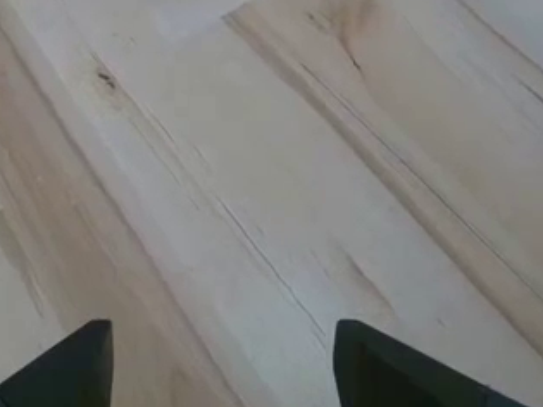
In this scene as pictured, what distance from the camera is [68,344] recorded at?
0.092 meters

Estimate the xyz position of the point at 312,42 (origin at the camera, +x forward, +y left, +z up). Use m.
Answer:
(0.226, -0.014, 0.061)

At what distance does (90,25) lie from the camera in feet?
0.758

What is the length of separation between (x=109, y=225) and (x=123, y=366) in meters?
0.049

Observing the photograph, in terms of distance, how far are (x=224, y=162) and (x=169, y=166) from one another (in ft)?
0.064

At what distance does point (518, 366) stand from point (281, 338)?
65mm

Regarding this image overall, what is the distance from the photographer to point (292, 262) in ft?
0.595

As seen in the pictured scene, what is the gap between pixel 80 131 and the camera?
20.5 cm

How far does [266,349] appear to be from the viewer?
16.7 cm

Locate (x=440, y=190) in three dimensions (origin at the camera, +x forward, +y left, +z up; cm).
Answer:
(19.5, -5.3, 0.4)

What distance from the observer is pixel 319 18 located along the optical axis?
9.14 inches

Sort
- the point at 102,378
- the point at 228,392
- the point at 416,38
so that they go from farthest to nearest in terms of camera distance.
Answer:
the point at 416,38 → the point at 228,392 → the point at 102,378

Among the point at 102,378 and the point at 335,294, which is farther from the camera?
the point at 335,294

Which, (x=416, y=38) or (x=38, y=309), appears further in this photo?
(x=416, y=38)

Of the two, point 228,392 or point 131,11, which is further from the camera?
point 131,11

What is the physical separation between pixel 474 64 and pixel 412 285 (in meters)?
0.090

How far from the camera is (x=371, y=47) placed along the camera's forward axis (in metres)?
0.225

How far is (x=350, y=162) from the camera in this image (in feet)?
0.654

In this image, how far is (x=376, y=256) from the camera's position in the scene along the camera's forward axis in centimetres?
18.3

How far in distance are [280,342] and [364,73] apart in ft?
0.347

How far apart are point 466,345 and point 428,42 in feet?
0.374

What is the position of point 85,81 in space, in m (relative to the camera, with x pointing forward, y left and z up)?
(0.216, 0.073, 0.048)

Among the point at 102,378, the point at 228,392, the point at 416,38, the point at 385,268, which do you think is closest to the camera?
the point at 102,378
